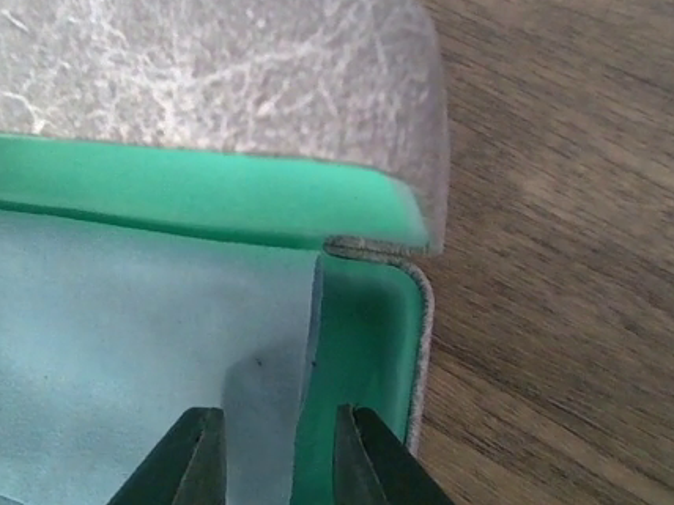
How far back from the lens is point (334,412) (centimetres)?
I'd estimate 11.0 centimetres.
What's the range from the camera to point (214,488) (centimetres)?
The depth is 8.7 centimetres.
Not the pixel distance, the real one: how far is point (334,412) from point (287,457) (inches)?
About 0.4 inches apart.
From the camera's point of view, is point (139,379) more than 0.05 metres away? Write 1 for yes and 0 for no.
1
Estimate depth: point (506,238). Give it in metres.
Looks like 0.124 metres.
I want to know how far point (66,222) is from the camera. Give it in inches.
Roughly 4.4 inches.
